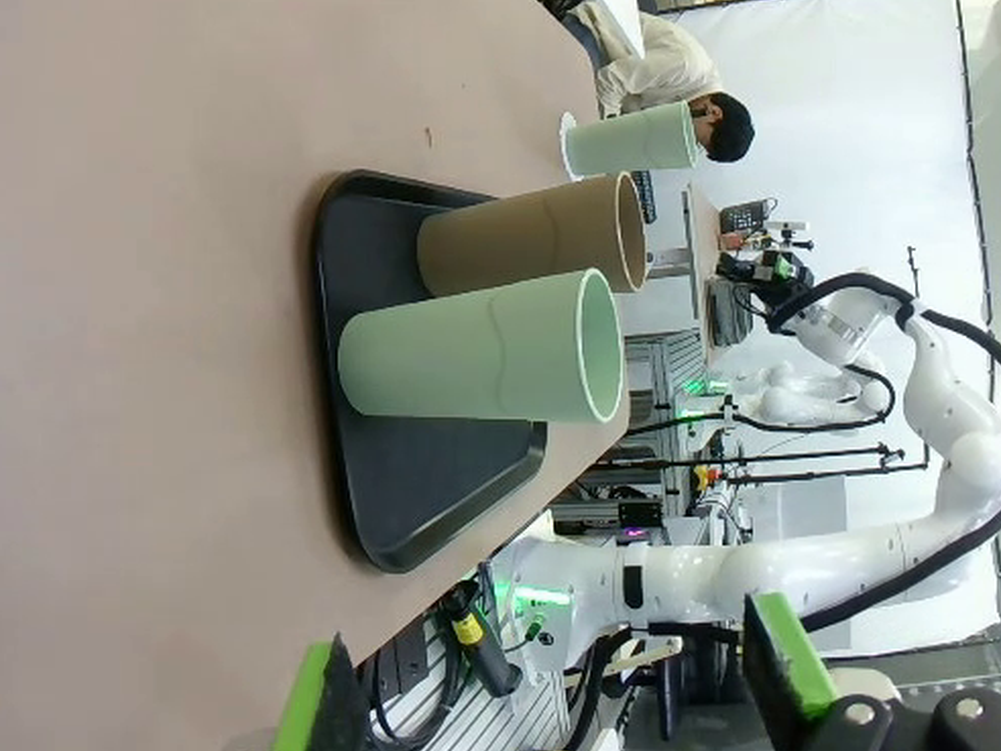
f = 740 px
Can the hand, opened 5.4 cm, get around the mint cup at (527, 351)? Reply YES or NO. NO.
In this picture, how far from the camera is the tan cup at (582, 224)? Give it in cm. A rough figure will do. Approximately 48 cm.
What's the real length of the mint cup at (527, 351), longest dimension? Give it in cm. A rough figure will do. I'd put the mint cup at (527, 351) at 17 cm.
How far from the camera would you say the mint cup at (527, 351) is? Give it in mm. Around 385 mm.
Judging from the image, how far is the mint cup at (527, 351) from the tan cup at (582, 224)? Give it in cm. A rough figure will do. About 13 cm apart.
